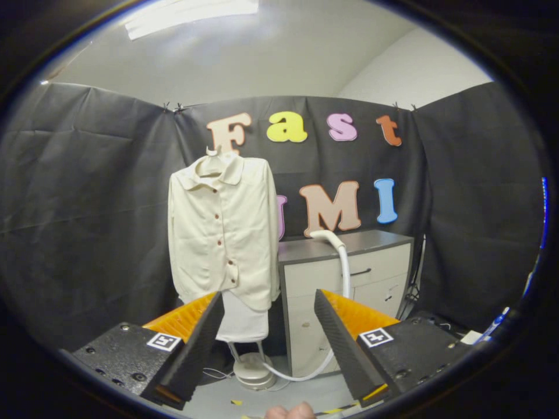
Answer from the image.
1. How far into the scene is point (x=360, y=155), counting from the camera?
Its depth is about 104.3 centimeters.
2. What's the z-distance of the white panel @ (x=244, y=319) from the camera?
Close to 57.9 centimeters.
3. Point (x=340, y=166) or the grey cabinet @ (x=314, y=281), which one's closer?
I'd say the grey cabinet @ (x=314, y=281).
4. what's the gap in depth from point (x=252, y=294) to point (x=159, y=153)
By about 23.2 centimeters.
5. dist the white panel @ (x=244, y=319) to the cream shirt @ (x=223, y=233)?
About 37.9 centimeters.
